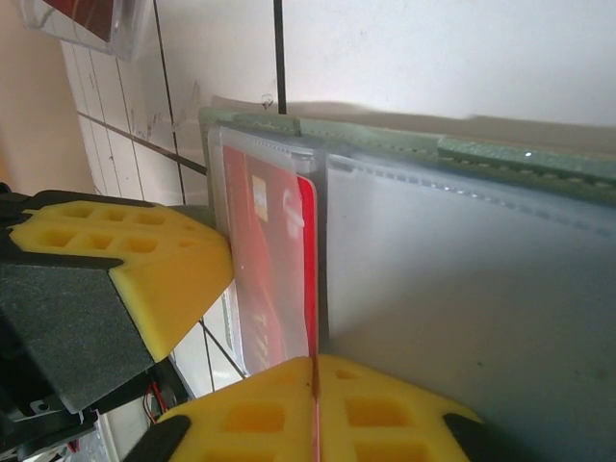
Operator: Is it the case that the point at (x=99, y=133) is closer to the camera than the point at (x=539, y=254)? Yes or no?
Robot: no
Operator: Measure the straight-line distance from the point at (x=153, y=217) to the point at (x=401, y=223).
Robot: 10.0 cm
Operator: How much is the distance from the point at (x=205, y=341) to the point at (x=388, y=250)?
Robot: 18.8 cm
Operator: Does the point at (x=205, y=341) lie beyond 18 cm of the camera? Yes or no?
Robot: yes
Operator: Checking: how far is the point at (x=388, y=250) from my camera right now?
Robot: 7.2 cm
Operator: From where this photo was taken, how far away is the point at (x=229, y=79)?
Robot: 12.2 cm
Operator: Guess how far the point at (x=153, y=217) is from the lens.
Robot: 13.7 cm
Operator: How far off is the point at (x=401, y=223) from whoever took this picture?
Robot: 6.8 cm
